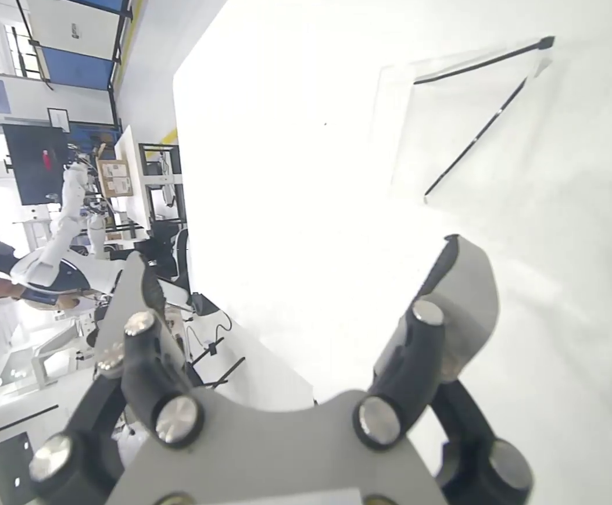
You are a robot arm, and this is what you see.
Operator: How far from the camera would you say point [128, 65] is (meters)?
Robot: 3.23
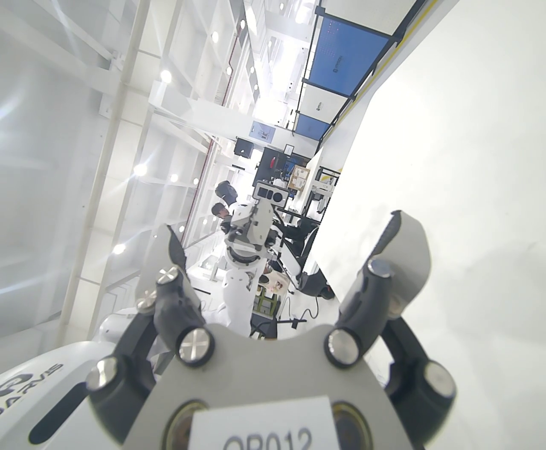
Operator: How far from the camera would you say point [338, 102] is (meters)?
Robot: 3.69
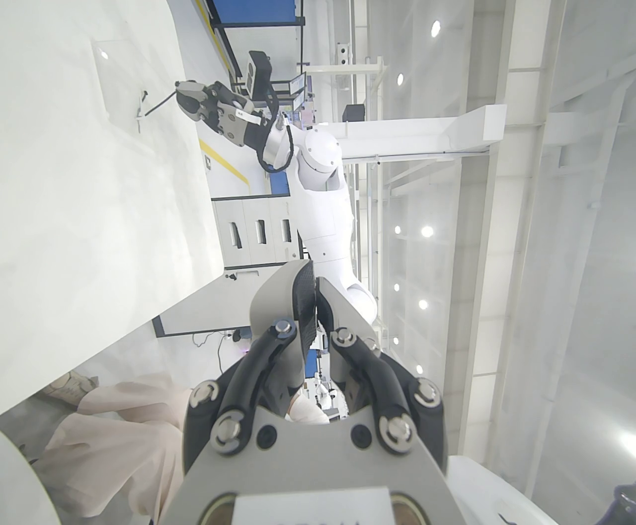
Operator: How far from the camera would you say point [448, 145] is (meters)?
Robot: 2.52
